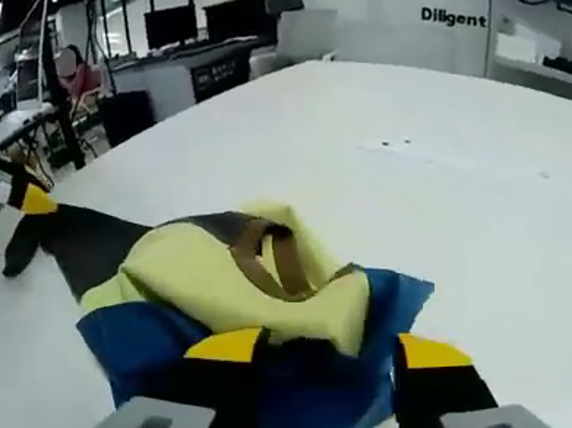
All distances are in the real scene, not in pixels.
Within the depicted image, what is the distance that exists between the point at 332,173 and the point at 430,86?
0.476 meters

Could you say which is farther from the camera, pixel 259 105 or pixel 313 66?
pixel 313 66

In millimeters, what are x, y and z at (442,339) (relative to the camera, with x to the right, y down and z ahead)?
(100, 85, 172)

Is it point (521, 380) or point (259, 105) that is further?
point (259, 105)

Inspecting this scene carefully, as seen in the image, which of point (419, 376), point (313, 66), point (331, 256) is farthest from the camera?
point (313, 66)

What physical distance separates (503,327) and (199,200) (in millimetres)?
320

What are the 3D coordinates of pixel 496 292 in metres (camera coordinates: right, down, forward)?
(0.157, 0.063, 0.189)

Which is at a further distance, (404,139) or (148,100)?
(148,100)

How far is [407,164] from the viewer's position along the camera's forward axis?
1.151 ft

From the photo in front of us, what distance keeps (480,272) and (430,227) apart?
6.7 centimetres

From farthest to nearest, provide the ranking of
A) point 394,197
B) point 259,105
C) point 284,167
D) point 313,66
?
point 313,66, point 259,105, point 284,167, point 394,197

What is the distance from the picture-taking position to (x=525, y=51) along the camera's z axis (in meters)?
1.221

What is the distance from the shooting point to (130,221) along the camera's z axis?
0.329 m

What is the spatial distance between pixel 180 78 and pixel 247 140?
1.793m

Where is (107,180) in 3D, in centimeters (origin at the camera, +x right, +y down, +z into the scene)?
(-28.4, -4.8, 42.8)

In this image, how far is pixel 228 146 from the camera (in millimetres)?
455

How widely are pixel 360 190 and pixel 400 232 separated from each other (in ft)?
0.251

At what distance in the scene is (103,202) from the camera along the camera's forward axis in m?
0.376

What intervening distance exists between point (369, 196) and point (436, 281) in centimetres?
12.4

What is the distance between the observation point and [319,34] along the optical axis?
1974 millimetres

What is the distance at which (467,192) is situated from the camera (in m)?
0.292

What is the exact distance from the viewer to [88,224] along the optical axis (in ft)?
0.994

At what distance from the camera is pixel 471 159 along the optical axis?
345 millimetres
